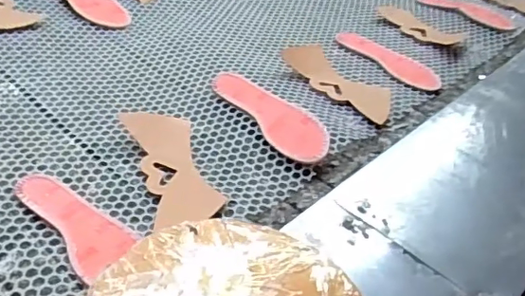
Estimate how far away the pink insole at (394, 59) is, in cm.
101.7
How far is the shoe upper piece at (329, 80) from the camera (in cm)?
93.0
